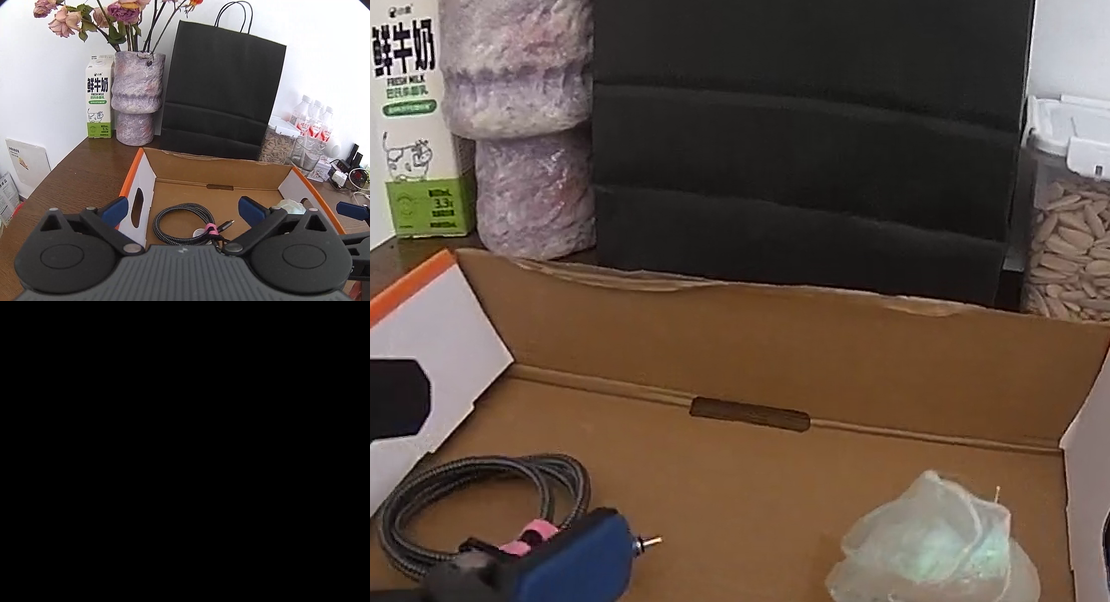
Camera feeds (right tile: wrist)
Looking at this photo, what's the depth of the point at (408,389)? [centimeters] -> about 16.7 centimeters
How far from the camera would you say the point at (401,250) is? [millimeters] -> about 560 millimeters
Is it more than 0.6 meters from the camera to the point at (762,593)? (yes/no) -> no
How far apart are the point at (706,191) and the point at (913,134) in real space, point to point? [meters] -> about 0.131 meters
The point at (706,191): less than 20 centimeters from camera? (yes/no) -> no
